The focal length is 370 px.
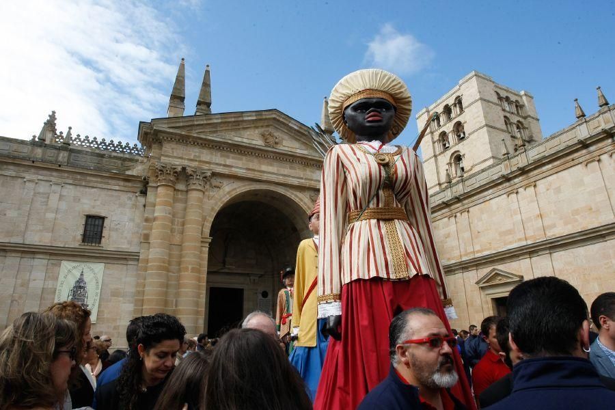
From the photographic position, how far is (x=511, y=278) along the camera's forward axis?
17156mm

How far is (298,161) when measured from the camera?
2002 cm

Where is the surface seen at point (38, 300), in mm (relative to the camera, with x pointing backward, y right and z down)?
(-14555, -10447, 3704)

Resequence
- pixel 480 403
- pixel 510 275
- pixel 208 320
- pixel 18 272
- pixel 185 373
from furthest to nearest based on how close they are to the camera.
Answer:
pixel 208 320 > pixel 510 275 > pixel 18 272 > pixel 480 403 > pixel 185 373

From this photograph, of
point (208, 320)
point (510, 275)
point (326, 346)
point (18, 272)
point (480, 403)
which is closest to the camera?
point (480, 403)

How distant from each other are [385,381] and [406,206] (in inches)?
62.8

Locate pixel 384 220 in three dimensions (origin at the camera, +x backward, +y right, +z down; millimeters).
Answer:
(-2867, 588, 118)

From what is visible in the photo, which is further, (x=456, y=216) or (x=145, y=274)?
(x=456, y=216)

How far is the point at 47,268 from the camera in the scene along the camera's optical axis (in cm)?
1503

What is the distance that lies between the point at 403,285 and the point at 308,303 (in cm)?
139

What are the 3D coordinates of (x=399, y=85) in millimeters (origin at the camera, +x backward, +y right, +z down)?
(-3400, 834, -1089)

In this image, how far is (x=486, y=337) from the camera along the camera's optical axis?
4926 millimetres

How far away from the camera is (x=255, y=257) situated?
22797 mm

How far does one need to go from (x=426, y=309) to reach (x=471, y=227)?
1947 centimetres

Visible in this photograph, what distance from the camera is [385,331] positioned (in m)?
2.40

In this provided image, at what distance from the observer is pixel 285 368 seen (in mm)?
1574

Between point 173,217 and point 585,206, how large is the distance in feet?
56.0

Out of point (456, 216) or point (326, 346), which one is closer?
point (326, 346)

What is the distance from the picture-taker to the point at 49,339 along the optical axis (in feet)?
6.08

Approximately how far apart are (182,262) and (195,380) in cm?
1490

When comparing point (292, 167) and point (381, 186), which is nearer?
point (381, 186)

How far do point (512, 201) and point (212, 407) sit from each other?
19.2m

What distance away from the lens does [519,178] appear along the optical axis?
17.5 metres
